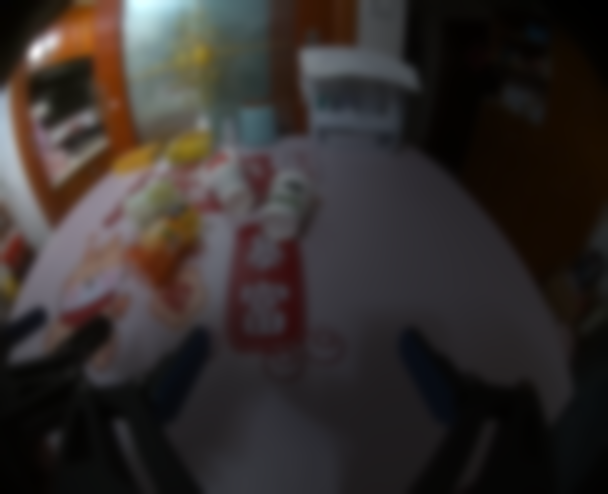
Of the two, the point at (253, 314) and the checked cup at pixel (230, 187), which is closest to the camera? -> Closer: the point at (253, 314)
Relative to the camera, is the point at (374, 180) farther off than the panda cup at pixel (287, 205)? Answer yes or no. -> Yes.
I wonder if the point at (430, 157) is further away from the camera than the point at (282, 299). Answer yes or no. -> Yes.
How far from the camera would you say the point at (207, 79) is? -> The depth is 20.8 inches.
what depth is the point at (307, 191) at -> The depth is 13.2 inches.
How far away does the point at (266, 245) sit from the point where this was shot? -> Roughly 12.9 inches.
